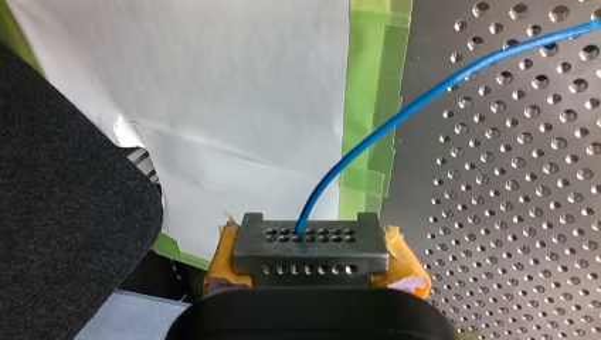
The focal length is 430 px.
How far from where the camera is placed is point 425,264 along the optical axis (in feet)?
1.296

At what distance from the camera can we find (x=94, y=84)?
0.479 metres

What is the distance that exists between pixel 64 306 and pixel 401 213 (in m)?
0.359

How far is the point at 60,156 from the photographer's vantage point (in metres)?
0.480

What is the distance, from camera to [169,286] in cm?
98.2

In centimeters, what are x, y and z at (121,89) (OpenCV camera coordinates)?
(-19.8, -10.0, 46.8)

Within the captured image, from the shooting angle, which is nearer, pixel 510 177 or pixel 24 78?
pixel 510 177

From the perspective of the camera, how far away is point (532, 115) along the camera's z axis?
0.896 ft

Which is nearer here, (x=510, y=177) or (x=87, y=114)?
(x=510, y=177)

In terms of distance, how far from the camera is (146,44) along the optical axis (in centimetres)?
40.2

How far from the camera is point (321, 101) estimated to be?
337mm

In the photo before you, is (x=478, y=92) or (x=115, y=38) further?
(x=115, y=38)

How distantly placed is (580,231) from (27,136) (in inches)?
20.86

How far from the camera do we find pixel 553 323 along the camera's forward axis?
0.375 metres

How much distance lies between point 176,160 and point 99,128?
10.4cm

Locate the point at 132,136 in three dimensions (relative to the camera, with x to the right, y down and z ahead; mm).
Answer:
(-205, -55, 516)

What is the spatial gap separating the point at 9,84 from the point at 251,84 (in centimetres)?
30.0
